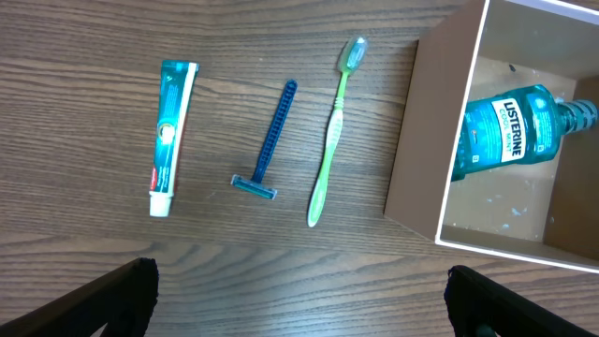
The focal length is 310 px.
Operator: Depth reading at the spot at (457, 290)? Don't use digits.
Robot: Nine centimetres
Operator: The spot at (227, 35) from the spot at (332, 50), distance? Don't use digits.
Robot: Ten centimetres
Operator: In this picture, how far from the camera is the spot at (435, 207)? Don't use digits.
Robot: Twenty-one centimetres
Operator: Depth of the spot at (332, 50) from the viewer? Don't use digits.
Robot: Thirty centimetres
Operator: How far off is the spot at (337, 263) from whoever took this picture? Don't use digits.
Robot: Thirty-one centimetres
